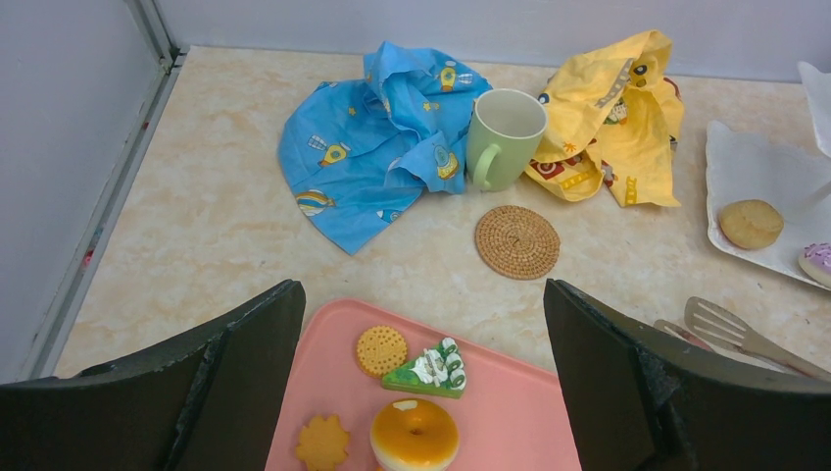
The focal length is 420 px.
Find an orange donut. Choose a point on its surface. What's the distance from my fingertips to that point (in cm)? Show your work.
Where the fingertips would meet: at (422, 290), depth ≈ 14.9 cm
Orange donut: at (414, 434), depth ≈ 32.5 cm
Forward = object depth - fingertip depth = 32.5 - 14.9 = 17.6 cm
Right of the fingertips ≈ -0.6 cm
Down from the fingertips ≈ 13.3 cm
Straight-line distance = √(forward² + right² + down²) = √(17.6² + (-0.6)² + 13.3²) = 22.1 cm
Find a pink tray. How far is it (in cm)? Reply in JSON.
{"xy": [509, 414], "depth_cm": 38.0}
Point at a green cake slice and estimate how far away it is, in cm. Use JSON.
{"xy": [431, 375], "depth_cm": 35.5}
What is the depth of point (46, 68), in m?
0.437
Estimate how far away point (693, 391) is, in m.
0.067
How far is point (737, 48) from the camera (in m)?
0.708
